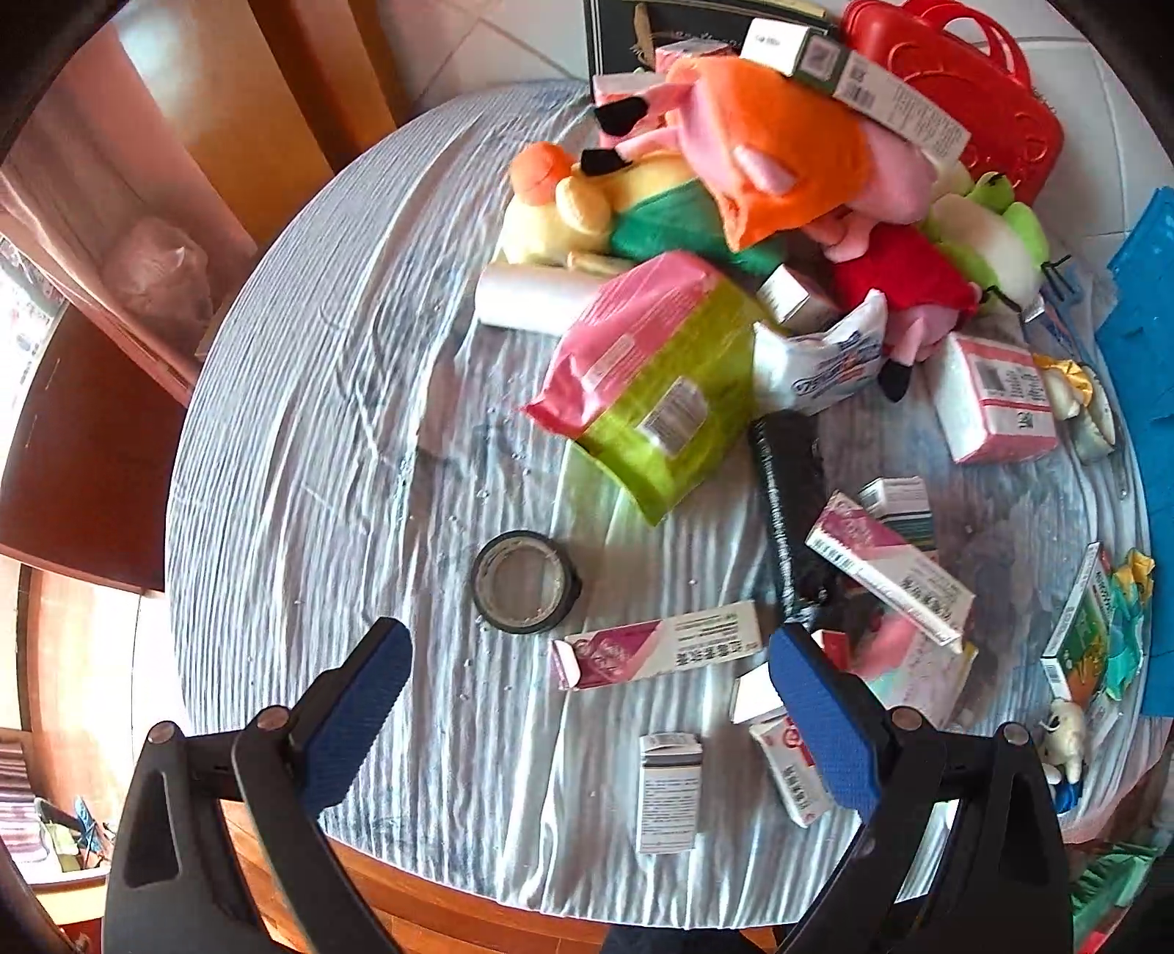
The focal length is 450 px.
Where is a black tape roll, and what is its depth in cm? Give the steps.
Location: (483, 577)
Edges: (496, 537), (549, 629)
Span in the image = sqrt((549 - 496)**2 + (629 - 537)**2) = 106 px
Real span ~ 5.6 cm
Depth = focal length * real span / span in the image = 450 * 5.6 / 106 = 23.8 cm
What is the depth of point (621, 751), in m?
0.22
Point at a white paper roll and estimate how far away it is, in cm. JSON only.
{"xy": [540, 299], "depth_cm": 26.3}
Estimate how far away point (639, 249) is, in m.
0.26
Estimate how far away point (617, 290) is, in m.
0.24
